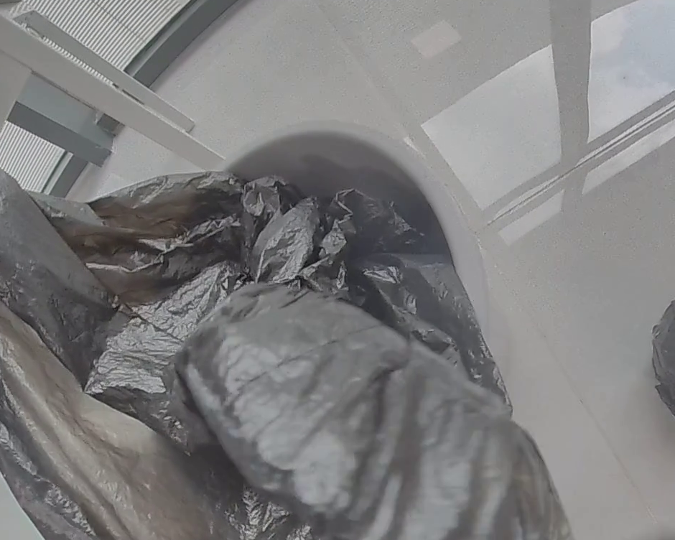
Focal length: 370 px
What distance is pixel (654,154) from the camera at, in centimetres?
about 29.0 centimetres
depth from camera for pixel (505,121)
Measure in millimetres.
about 400 millimetres
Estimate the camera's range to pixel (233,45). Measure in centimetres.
about 80.4 centimetres
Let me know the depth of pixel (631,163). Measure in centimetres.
about 30.3 centimetres
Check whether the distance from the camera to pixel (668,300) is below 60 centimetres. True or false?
true
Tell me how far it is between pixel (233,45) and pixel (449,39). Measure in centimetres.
about 54.0 centimetres
